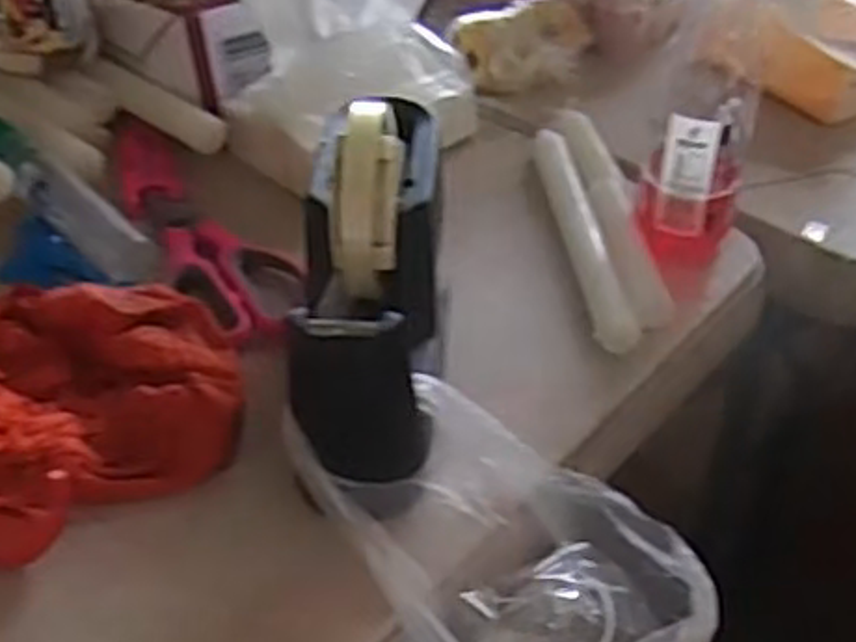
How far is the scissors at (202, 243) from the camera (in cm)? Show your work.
Opposite edges: (111, 153), (283, 326)
Physical span across the view ≈ 13.6 cm
Span in the image = √((283 - 111)² + (326 - 153)²) = 244 px
Focal length ≈ 1090 px
Depth = focal length · physical span / span in the image = 1090 · 13.6 / 244 = 60.8 cm
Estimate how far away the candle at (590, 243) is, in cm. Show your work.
Opposite edges: (545, 128), (625, 354)
Physical span across the view ≈ 13.6 cm
Span in the image = √((625 - 545)² + (354 - 128)²) = 240 px
Depth = focal length · physical span / span in the image = 1090 · 13.6 / 240 = 61.8 cm
